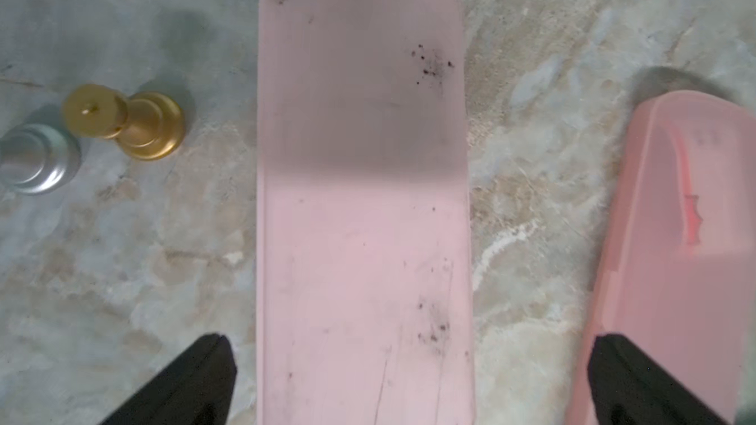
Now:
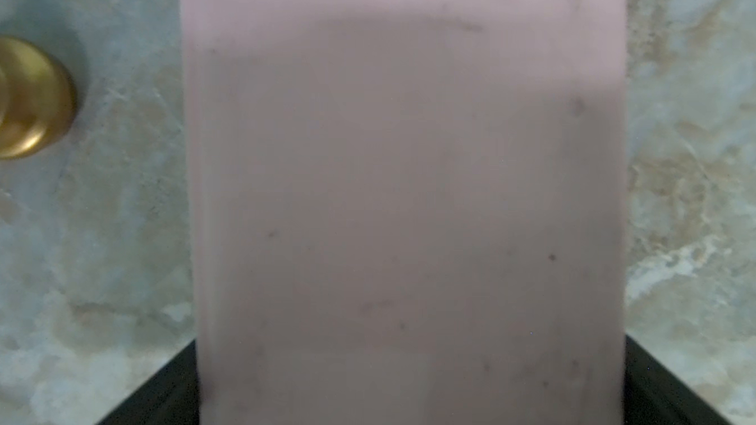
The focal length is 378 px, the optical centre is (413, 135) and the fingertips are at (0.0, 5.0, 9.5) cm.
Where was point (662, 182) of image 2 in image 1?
[509, 189]
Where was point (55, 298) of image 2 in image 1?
[156, 248]
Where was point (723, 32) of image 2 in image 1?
[537, 113]
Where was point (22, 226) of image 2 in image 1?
[141, 202]
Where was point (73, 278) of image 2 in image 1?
[170, 235]
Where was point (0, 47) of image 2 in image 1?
[155, 97]
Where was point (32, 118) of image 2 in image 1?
[167, 137]
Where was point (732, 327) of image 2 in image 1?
[547, 269]
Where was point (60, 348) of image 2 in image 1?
[155, 280]
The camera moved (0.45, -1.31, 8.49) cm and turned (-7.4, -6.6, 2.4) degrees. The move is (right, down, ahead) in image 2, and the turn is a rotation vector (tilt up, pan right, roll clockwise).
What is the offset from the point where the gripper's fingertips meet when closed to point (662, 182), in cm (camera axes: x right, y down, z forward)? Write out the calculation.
In image 1: (509, 189)
Lens distortion: small
With the camera's turn undone = (509, 189) rotated by (7.4, 6.6, -2.4) degrees = (557, 136)
Shift in x = 557 - 662 = -105 px
Pixels from centre = 557 - 413 = 144 px
Depth = (focal length * move right - pixels from centre * move ahead) / shift = (378 * 0.45 - 144 * 8.49) / (-105) = (170.1 - 1222.56) / (-105) = -1052.46 / (-105) = 10.0 cm
Right of the camera = (x - centre x) * depth / focal length = (662 - 413) * 10.0 / 378 = 6.6 cm
Down from the camera = (y - centre y) * depth / focal length = (182 - 135) * 10.0 / 378 = 1.2 cm
Offset = (right, down, depth) - fingertips = (6.6, 1.2, 10.0) - (0.0, 5.0, 9.5) = (6.6, -3.8, 0.5) cm
Between the fingers? no
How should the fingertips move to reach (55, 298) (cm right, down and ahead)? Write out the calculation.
In image 1: (156, 248)
Lens distortion: small
With the camera's turn undone = (156, 248) rotated by (7.4, 6.6, -2.4) degrees = (225, 200)
Shift in x = 225 - 55 = 170 px
Pixels from centre = 225 - 413 = -188 px
Depth = (focal length * move right - pixels from centre * move ahead) / shift = (378 * 0.45 - (-188) * 8.49) / 170 = (170.1 - (-1596.12)) / 170 = 1766.22 / 170 = 10.4 cm
Right of the camera: about -9.9 cm
Down from the camera: about 4.2 cm
Offset = (right, down, depth) - fingertips = (-9.9, 4.2, 10.4) - (0.0, 5.0, 9.5) = (-9.9, -0.8, 0.9) cm
Between the fingers? no
